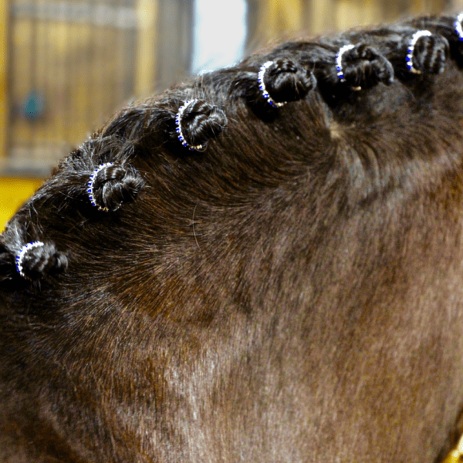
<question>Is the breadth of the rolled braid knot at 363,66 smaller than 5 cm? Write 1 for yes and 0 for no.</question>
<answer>1</answer>
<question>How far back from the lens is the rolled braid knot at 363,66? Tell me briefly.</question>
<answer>Approximately 66.4 cm.</answer>
